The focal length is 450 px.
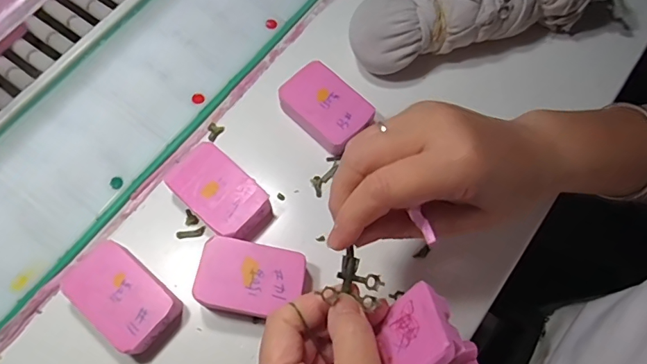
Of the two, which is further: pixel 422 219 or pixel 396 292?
pixel 396 292

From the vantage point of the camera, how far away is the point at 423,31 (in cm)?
36.2

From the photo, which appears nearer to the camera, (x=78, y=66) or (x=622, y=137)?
(x=622, y=137)

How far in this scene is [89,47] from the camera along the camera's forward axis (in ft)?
1.306

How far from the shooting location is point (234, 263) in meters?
0.304

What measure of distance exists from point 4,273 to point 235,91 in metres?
0.220

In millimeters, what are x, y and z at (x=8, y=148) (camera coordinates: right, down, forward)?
(-249, -27, 355)

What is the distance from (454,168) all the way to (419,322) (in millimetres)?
78

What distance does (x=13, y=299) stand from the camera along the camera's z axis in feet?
1.023

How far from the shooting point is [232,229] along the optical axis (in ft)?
1.040

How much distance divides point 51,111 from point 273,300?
0.802 feet

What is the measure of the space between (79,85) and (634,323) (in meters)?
0.434

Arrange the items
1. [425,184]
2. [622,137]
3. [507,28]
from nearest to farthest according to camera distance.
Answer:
[425,184], [622,137], [507,28]

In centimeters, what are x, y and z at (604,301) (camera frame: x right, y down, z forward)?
(19.8, 8.5, 32.3)

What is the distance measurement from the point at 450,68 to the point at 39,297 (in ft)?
1.213

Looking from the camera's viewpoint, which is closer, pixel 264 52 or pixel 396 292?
pixel 396 292

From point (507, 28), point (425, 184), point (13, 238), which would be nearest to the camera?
point (425, 184)

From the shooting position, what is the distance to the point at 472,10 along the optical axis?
0.357 metres

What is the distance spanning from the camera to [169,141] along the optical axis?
36.1 centimetres

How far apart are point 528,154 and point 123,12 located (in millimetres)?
365

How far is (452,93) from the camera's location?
40.3cm

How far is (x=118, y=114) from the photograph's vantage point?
369mm

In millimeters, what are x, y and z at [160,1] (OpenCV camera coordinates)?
(-147, -162, 409)
